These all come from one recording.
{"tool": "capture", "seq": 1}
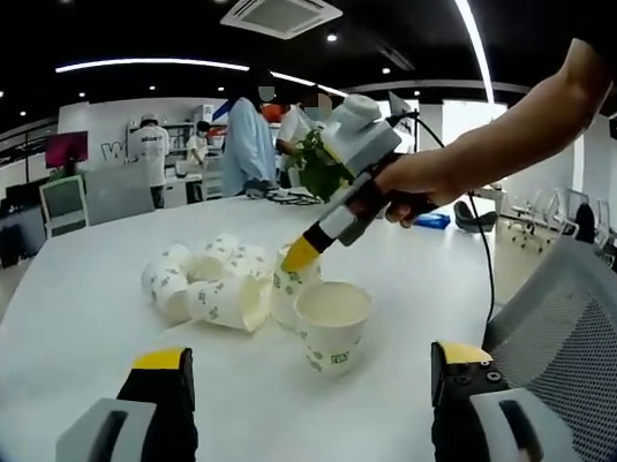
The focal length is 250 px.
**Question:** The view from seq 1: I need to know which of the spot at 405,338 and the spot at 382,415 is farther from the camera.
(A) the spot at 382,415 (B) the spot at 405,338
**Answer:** B

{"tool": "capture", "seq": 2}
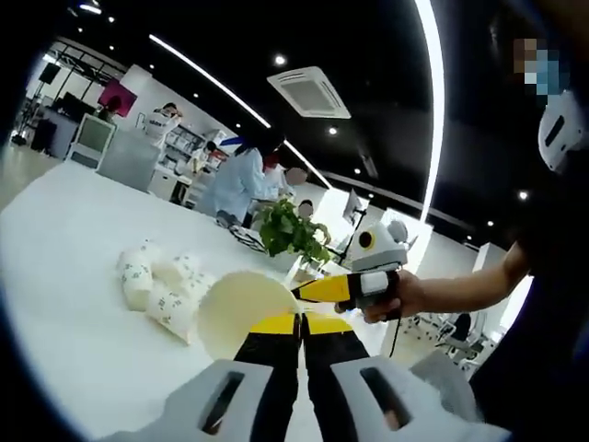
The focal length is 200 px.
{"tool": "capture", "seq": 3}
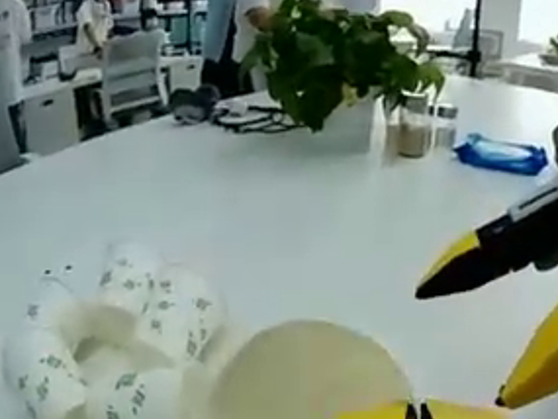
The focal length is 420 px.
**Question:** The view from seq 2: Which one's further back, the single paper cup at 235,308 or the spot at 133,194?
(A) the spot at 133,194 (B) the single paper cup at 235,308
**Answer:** A

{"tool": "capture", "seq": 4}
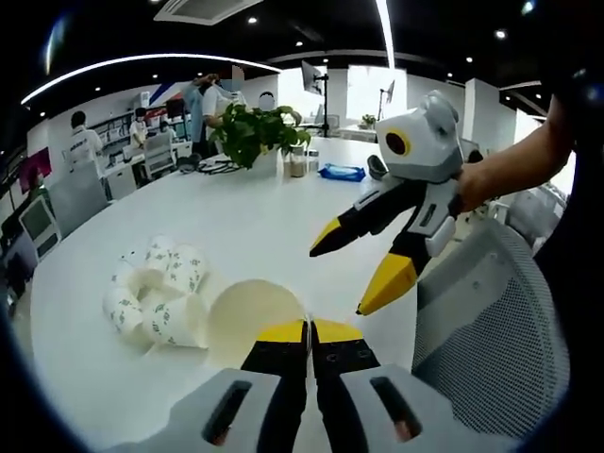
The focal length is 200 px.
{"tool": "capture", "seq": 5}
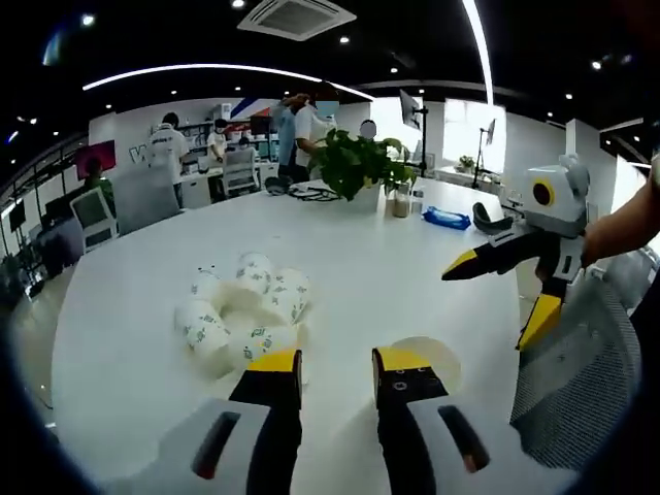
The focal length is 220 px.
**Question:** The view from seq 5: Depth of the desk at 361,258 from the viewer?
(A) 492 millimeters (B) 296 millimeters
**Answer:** A

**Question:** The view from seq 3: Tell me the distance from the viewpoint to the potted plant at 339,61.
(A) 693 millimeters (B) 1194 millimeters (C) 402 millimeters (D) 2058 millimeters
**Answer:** A

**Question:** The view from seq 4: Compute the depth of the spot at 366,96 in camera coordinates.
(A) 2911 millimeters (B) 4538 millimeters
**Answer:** B

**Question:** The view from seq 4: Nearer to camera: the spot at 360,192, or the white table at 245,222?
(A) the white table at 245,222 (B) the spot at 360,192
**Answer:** A

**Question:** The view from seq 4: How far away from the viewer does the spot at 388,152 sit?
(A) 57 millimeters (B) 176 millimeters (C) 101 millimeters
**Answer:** B

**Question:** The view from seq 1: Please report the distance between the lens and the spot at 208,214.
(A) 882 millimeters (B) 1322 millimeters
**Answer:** A

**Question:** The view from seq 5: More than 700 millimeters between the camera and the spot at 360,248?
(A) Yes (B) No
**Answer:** B

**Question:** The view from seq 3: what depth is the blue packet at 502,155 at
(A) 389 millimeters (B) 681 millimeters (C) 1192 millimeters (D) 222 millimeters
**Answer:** B

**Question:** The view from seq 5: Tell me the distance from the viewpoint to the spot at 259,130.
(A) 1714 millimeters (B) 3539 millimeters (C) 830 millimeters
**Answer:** B

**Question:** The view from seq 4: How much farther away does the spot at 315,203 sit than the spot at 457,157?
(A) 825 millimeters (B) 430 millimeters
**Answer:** B

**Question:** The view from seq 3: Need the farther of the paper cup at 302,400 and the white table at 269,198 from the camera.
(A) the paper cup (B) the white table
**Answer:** B

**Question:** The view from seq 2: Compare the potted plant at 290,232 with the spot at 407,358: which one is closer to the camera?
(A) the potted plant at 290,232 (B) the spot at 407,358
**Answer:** A

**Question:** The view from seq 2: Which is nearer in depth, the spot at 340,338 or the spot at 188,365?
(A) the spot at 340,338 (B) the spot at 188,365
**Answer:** A

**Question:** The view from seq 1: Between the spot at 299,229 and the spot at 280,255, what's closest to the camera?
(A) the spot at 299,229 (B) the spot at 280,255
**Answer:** B

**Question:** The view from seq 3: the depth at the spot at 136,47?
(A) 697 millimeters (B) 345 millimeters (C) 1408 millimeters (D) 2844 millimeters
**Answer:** D

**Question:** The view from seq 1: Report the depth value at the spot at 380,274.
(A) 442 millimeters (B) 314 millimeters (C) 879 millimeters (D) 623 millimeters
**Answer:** A

